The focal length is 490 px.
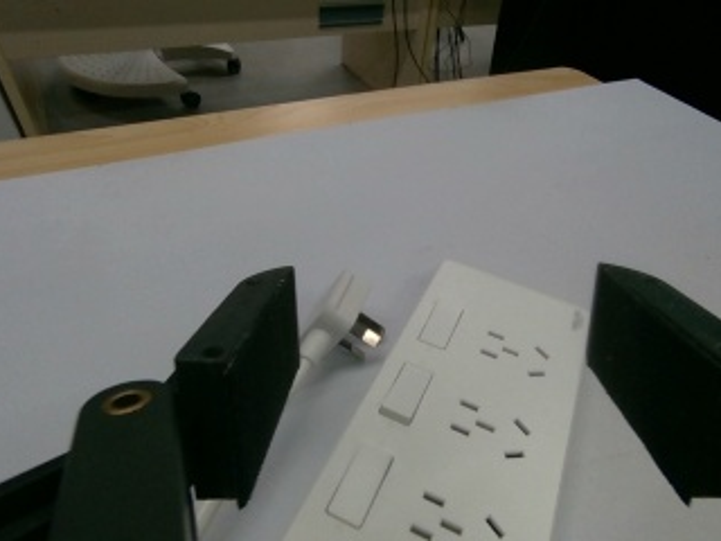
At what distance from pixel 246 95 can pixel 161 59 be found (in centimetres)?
33.3

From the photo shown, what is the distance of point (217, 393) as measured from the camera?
0.237 feet

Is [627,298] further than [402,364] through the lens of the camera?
No

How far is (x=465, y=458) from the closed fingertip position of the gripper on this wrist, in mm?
104

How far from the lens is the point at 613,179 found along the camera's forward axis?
39.9 centimetres

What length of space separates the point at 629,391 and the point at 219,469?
73 millimetres

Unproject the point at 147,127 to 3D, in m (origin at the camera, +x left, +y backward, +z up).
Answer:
(0.185, -0.439, 0.125)

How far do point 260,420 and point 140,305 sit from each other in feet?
0.689

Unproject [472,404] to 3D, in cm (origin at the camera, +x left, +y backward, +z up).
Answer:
(-4.8, -20.7, -5.7)

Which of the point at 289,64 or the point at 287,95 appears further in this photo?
the point at 289,64

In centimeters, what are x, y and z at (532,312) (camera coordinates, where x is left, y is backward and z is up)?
(-8.9, -24.8, -2.2)

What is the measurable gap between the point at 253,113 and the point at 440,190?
210 millimetres

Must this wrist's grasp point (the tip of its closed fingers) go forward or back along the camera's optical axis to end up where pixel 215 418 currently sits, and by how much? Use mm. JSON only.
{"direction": "back", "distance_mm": 39}

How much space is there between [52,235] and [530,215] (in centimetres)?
31.4

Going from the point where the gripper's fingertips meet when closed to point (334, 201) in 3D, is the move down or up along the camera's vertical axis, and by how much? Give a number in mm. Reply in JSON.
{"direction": "up", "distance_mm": 56}

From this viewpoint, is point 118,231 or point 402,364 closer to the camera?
point 402,364

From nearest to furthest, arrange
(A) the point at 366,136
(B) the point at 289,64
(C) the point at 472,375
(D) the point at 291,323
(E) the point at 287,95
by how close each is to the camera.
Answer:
1. (D) the point at 291,323
2. (C) the point at 472,375
3. (A) the point at 366,136
4. (E) the point at 287,95
5. (B) the point at 289,64

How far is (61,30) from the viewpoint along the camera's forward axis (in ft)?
3.796

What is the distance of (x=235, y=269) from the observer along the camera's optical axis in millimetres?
293

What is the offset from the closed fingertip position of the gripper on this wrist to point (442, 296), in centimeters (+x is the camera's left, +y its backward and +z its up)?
(-2.6, -14.0, -0.6)

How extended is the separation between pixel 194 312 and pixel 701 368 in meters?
0.242

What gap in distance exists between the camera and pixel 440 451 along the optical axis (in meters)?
0.190

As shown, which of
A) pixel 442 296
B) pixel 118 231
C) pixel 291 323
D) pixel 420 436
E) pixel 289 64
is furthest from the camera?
pixel 289 64

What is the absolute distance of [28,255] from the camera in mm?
290

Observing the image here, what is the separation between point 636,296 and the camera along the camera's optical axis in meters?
0.086

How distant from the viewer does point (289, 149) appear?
394 millimetres

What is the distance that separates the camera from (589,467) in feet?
0.701
